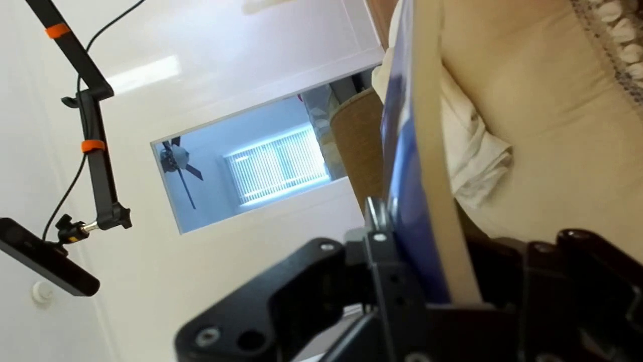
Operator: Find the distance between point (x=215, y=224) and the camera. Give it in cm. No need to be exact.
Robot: Approx. 270 centimetres.
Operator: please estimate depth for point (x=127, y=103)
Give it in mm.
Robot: Approx. 2750 millimetres.
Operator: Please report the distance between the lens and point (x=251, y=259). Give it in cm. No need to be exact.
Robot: Approx. 270 centimetres.
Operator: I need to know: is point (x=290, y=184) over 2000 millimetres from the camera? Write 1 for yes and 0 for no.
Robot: 1
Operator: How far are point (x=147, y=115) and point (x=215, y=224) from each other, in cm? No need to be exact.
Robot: Approx. 96 centimetres.
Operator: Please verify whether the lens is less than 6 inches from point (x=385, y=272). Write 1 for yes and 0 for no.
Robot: 1
